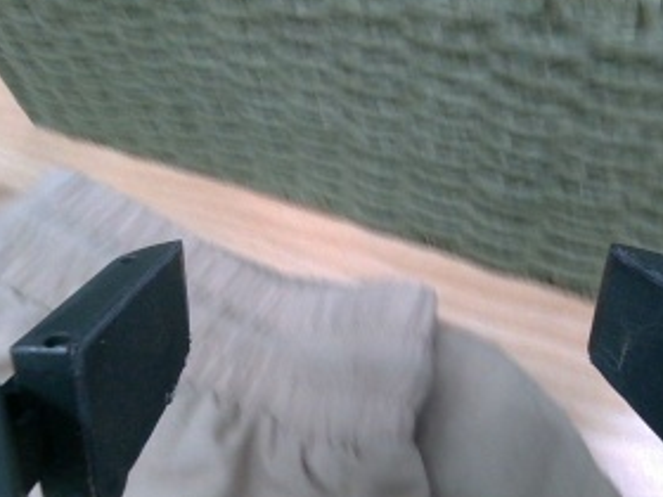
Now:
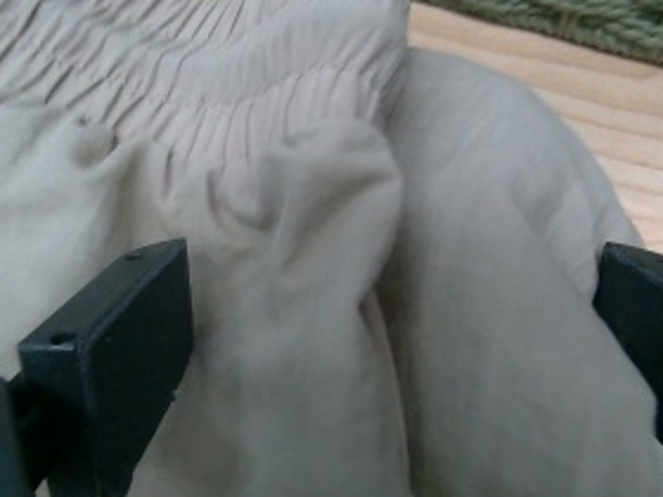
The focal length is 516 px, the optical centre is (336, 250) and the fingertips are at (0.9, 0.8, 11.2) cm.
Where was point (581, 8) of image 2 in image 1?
[568, 273]
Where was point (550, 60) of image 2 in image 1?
[549, 311]
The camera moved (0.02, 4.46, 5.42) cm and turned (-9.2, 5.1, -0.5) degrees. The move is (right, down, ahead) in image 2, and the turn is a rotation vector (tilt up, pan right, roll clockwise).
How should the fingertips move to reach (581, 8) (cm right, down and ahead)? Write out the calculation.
Same point in image 1: (568, 273)
Lens distortion: small
Without the rotation = (568, 273) rotated by (9.2, -5.1, 0.5) degrees = (516, 192)
Parallax in y = 192 - 8 = 184 px
Pixels from centre = 192 - 250 = -58 px
Depth = (focal length * move down - pixels from centre * move ahead) / parallax = (516 * 4.46 - (-58) * 5.42) / 184 = (2301.36 - (-314.36)) / 184 = 2615.72 / 184 = 14.2 cm
Right of the camera = (x - centre x) * depth / focal length = (581 - 336) * 14.2 / 516 = 6.7 cm
Down from the camera = (y - centre y) * depth / focal length = (8 - 250) * 14.2 / 516 = -6.7 cm
Offset = (right, down, depth) - fingertips = (6.7, -6.7, 14.2) - (0.9, 0.8, 11.2) = (5.8, -7.5, 3.0) cm
If I closed now, would that point be between the fingertips? no
